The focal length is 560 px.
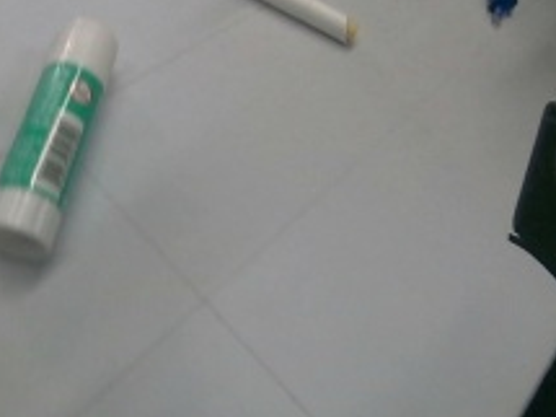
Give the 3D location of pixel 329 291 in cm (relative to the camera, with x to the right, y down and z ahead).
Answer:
(1.9, 3.1, 22.2)

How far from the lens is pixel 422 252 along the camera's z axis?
245 mm

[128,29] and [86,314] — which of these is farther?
[128,29]

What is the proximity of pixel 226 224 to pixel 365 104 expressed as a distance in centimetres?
10.1

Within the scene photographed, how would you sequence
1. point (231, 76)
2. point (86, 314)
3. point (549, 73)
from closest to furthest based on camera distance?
point (86, 314), point (231, 76), point (549, 73)

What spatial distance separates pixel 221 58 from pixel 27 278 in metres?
0.135

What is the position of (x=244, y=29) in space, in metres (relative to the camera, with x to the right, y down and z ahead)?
(-0.017, -0.089, 0.275)

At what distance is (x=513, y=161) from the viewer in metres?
0.289

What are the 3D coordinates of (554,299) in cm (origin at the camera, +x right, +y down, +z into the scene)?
(11.5, 3.7, 25.6)

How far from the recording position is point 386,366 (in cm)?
21.5

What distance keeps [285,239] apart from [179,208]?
44 millimetres

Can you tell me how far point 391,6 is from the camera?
0.320 metres

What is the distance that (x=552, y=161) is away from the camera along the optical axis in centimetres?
8.7

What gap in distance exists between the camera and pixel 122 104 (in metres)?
0.230

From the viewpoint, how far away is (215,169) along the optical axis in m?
0.230

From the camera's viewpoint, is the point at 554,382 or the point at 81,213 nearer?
the point at 81,213

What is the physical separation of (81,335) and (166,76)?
121 millimetres

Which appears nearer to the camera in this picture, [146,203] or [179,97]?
[146,203]

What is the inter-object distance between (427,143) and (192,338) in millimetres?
150

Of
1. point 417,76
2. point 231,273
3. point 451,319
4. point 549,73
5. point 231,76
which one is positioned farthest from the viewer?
point 549,73

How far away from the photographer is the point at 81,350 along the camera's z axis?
18.0cm

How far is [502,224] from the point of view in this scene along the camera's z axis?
0.878ft

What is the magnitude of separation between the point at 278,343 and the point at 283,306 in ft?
0.045
